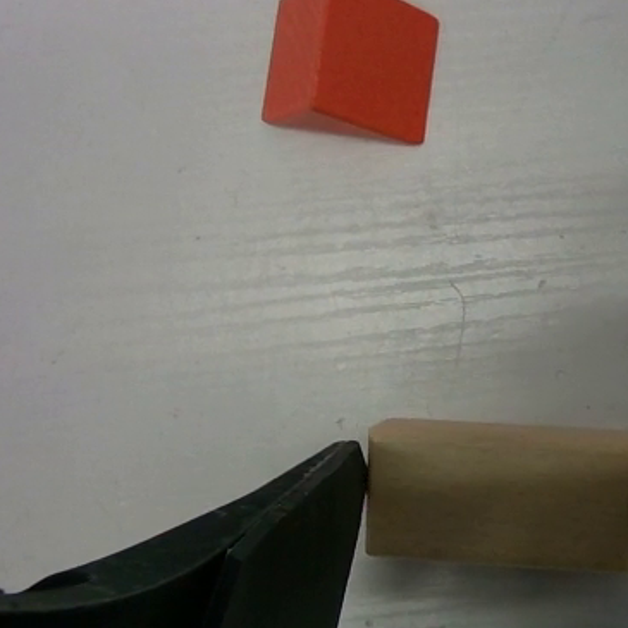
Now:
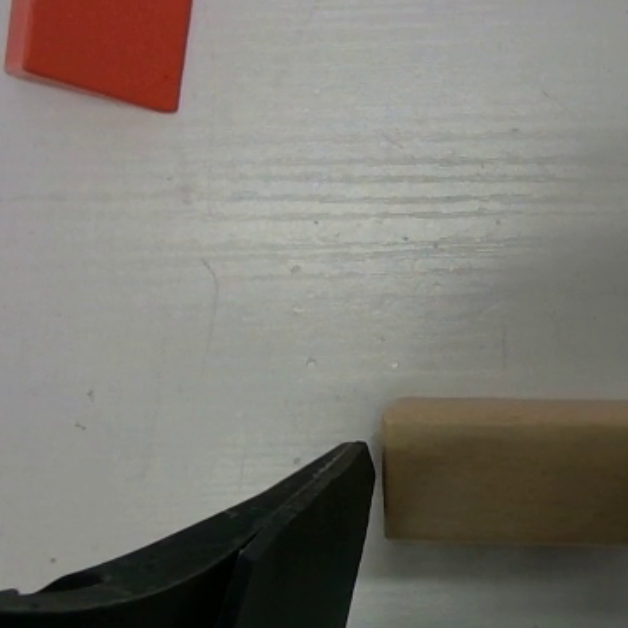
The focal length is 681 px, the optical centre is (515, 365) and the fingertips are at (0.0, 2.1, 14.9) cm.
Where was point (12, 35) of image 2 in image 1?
[273, 86]
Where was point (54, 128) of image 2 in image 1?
[305, 167]
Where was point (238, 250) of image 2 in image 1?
[484, 269]
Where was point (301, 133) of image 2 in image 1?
[543, 154]
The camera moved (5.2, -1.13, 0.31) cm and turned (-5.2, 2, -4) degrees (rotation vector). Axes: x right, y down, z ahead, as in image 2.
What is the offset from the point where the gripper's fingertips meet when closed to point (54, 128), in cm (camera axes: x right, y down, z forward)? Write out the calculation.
In image 1: (305, 167)
Lens distortion: small
With the camera's turn undone = (305, 167) rotated by (5.2, -2, 4) degrees = (289, 79)
Disparity in x = 289 - 54 = 235 px
Pixels from centre = 289 - 515 = -226 px
Depth = (focal length × move right - pixels from centre × move ahead) / disparity = (681 × 5.2 - (-226) × 0.31) / 235 = (3541.2 - (-70.06)) / 235 = 3611.26 / 235 = 15.4 cm
Right of the camera ≈ -10.6 cm
Down from the camera ≈ -5.5 cm
From the fingertips = (right, down, depth) - fingertips = (-10.6, -5.5, 15.4) - (0.0, 2.1, 14.9) = (-10.6, -7.6, 0.5) cm
If I closed now, would that point be between the fingertips? no
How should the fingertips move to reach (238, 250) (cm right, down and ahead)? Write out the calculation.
In image 1: (484, 269)
Lens distortion: small
With the camera's turn undone = (484, 269) rotated by (5.2, -2, 4) degrees = (468, 202)
Disparity in x = 468 - 238 = 230 px
Pixels from centre = 468 - 515 = -47 px
Depth = (focal length × move right - pixels from centre × move ahead) / disparity = (681 × 5.2 - (-47) × 0.31) / 230 = (3541.2 - (-14.57)) / 230 = 3555.77 / 230 = 15.5 cm
Right of the camera = (x - centre x) × depth / focal length = (238 - 515) × 15.5 / 681 = -6.3 cm
Down from the camera = (y - centre y) × depth / focal length = (250 - 365) × 15.5 / 681 = -2.6 cm
From the fingertips = (right, down, depth) - fingertips = (-6.3, -2.6, 15.5) - (0.0, 2.1, 14.9) = (-6.3, -4.7, 0.6) cm
If I closed now, would that point be between the fingertips? no
